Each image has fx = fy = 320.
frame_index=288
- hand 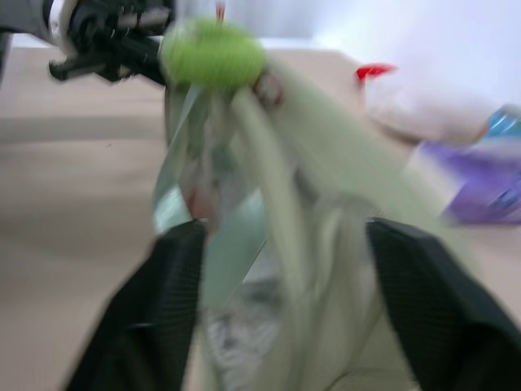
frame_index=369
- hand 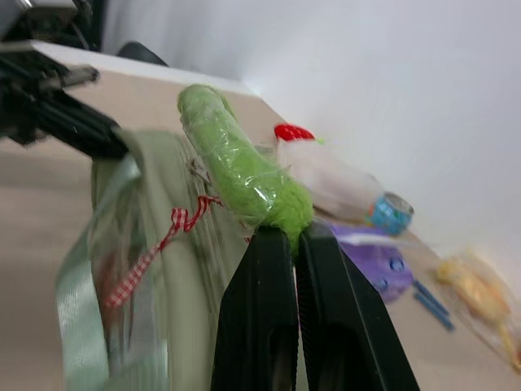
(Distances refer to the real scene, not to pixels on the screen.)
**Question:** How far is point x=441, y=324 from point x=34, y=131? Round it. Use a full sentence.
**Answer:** Between point x=441, y=324 and point x=34, y=131, the distance is 50 centimeters.

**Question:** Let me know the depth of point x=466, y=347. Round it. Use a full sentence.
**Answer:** The distance from the camera to point x=466, y=347 is 40 centimeters.

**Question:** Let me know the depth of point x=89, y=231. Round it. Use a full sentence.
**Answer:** The picture puts point x=89, y=231 at a depth of 18 centimeters.

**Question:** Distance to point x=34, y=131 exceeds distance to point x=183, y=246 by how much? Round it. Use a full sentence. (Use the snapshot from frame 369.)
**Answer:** Taking point x=183, y=246 as the reference, point x=34, y=131 is farther away by 8 centimeters.

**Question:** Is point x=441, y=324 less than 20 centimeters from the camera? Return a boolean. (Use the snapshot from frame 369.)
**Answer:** false

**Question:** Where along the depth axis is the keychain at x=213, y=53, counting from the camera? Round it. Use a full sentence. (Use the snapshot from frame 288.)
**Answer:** The camera sees the keychain at x=213, y=53 at a depth of 16 centimeters.

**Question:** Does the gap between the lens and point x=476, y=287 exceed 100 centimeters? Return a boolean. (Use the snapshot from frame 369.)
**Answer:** false

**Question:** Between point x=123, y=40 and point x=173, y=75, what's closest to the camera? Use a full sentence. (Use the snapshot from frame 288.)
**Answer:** Between point x=173, y=75 and point x=123, y=40, the nearer to the camera turns out to be point x=173, y=75.

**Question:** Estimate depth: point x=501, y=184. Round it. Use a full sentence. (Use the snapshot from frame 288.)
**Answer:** As far as I can tell, point x=501, y=184 is 33 centimeters from the camera.

